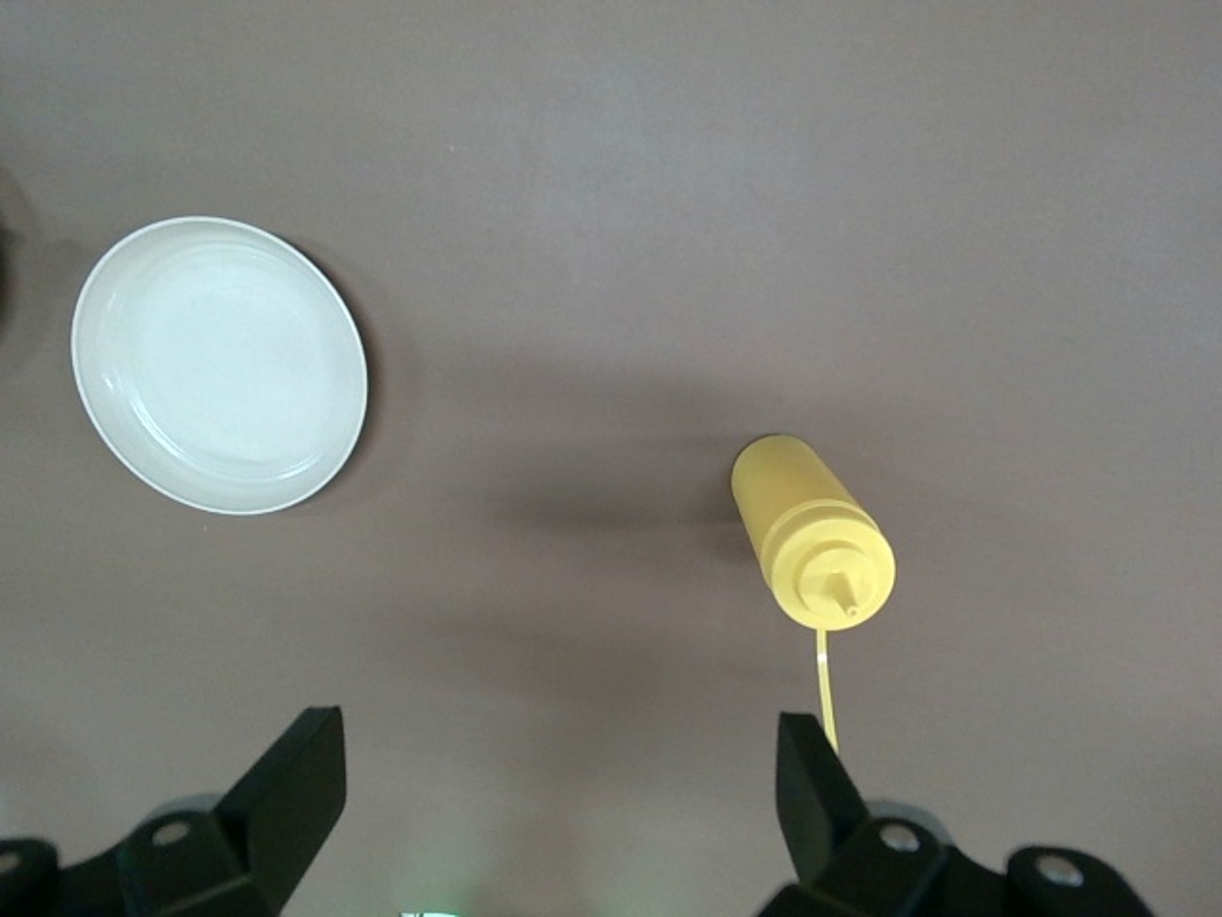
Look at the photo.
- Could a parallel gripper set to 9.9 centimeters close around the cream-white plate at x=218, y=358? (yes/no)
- no
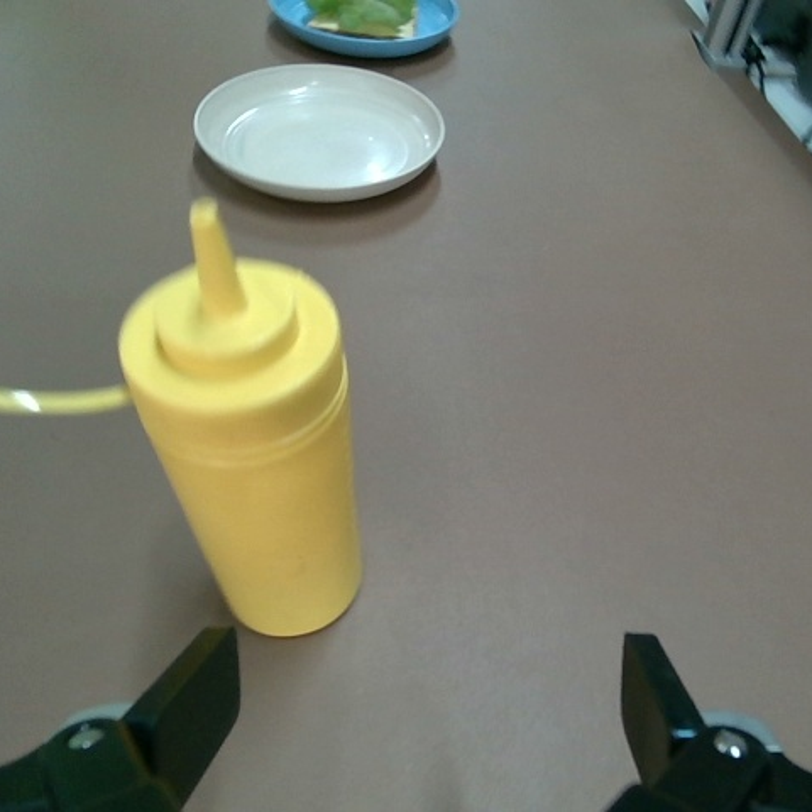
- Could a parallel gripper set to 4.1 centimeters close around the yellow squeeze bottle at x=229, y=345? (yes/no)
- no
